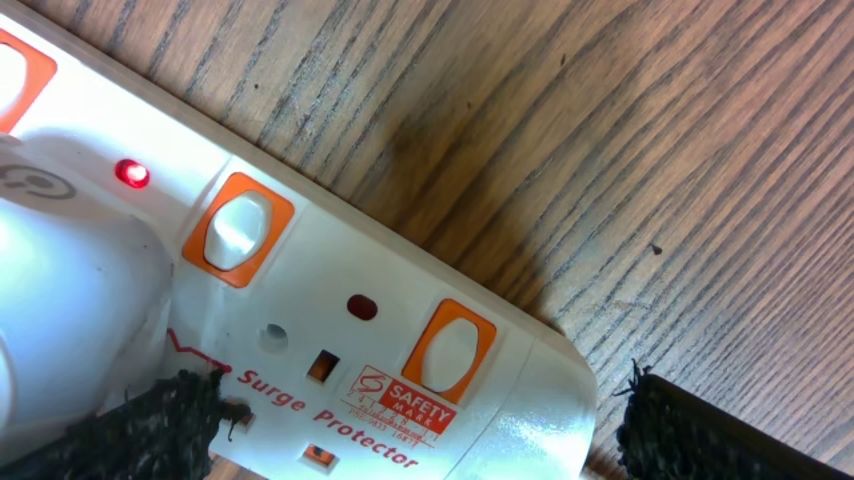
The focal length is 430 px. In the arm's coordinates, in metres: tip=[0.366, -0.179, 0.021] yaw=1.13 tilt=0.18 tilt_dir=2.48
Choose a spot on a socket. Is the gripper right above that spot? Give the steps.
Socket: at (374, 360)
Where the gripper would land: (421, 379)
Gap right in the image ≈ -0.010 m
Gap up in the image ≈ 0.005 m
Image right, in the arm's axes = (cos(yaw), sin(yaw)) = (cos(1.13), sin(1.13)) = (0.427, 0.904)
Image up, in the arm's axes = (-sin(yaw), cos(yaw)) = (-0.904, 0.427)
Move = gap right × image right + gap up × image up = -0.010 × (0.427, 0.904) + 0.005 × (-0.904, 0.427) = (-0.009, -0.007) m
Goal = tip + move = (0.366, -0.179) + (-0.009, -0.007) = (0.357, -0.186) m
Distance to move = √((-0.009)² + (-0.007)²) = 0.011 m
Lined up (within 0.02 m)? 0.011 < 0.02, so yes
